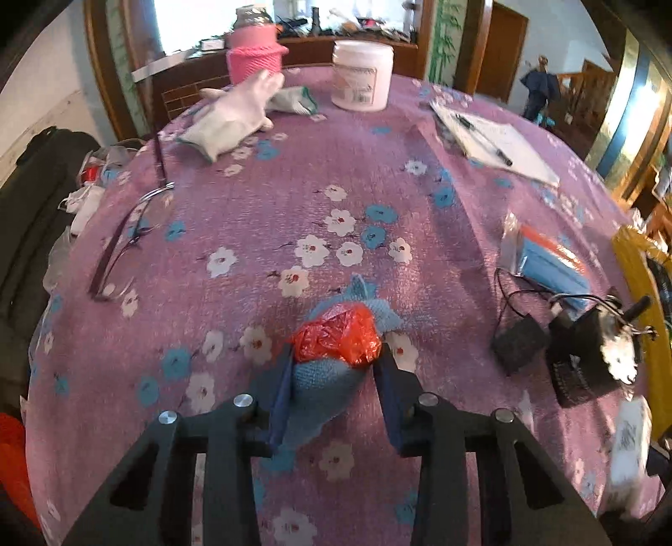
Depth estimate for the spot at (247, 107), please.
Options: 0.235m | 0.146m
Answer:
0.235m
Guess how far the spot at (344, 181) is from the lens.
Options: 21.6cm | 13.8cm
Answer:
21.6cm
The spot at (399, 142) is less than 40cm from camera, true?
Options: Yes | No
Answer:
Yes
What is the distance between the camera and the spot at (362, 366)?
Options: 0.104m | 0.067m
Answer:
0.104m
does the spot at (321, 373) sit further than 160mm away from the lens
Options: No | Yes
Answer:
No
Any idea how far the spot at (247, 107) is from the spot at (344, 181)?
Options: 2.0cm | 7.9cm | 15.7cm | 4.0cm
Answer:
15.7cm
